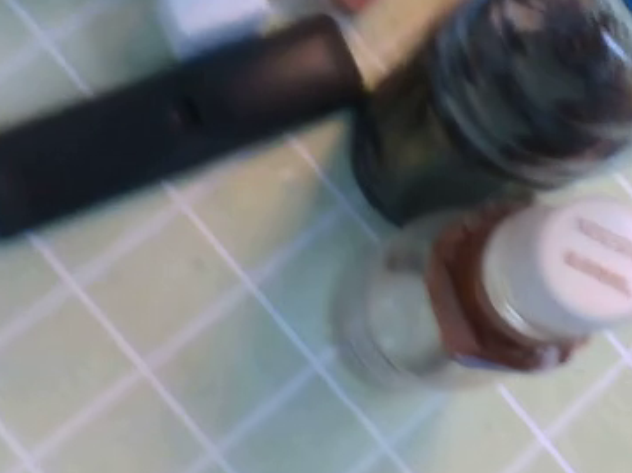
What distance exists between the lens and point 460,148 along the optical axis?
0.984ft

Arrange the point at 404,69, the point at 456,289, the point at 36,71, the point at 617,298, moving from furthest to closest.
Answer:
1. the point at 36,71
2. the point at 404,69
3. the point at 456,289
4. the point at 617,298

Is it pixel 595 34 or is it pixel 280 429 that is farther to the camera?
pixel 280 429

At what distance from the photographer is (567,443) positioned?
0.402 m

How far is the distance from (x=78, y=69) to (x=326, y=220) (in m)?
0.107

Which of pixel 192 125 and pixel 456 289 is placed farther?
pixel 192 125

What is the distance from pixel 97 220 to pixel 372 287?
105 mm

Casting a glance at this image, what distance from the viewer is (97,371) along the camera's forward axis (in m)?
0.375

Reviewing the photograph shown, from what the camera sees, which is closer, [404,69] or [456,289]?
[456,289]

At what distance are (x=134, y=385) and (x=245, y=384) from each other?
1.53 inches

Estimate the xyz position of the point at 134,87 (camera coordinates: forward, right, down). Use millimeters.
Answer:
(382, -65, -54)

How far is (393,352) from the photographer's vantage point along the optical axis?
0.339 m

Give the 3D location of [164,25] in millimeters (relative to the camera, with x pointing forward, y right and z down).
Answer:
(388, -55, -78)

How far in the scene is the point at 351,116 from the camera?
40.6 cm

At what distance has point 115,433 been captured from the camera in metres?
0.373

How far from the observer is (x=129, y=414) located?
14.76 inches

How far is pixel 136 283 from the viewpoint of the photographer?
0.383 metres

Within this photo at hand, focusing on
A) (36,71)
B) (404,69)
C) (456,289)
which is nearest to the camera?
(456,289)

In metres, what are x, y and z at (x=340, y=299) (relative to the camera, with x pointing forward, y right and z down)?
(0.390, 0.009, 0.023)

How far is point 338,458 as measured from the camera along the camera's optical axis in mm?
386

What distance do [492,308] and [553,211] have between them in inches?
1.27

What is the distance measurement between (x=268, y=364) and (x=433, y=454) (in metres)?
0.069

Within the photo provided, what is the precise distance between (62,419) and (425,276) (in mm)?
149
